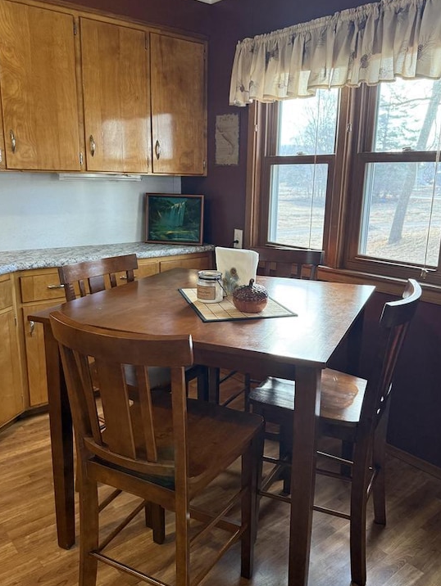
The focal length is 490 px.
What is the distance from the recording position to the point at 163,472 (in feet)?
4.40

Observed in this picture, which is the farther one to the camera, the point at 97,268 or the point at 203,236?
the point at 203,236

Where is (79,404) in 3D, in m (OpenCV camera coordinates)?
(-0.41, 0.32, 1.43)

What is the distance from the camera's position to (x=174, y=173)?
11.6ft

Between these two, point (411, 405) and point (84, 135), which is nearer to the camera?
point (411, 405)

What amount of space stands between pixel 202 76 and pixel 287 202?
115cm

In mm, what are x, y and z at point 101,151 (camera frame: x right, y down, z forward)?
(-759, -901, 3153)

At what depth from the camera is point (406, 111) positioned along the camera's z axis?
2.44 m

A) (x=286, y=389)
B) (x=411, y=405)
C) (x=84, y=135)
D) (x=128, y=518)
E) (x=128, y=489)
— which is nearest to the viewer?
(x=128, y=489)

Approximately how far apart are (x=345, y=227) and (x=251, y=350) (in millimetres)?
1586

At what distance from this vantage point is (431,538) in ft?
6.44

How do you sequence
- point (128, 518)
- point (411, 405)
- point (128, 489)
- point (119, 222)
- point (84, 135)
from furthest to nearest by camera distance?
point (119, 222), point (84, 135), point (411, 405), point (128, 518), point (128, 489)

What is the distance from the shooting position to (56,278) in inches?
112

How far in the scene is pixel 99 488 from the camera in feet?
7.58

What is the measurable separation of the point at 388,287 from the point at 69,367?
69.0 inches

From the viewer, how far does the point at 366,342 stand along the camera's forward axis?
271 centimetres

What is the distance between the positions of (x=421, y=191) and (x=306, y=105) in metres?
0.96

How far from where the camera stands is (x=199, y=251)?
137 inches

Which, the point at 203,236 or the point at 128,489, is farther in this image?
the point at 203,236

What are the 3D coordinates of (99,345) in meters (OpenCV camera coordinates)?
(-0.29, 0.13, 1.20)

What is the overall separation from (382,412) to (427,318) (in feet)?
2.64

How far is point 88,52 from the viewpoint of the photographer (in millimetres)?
2983

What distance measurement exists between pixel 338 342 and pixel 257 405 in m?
0.53
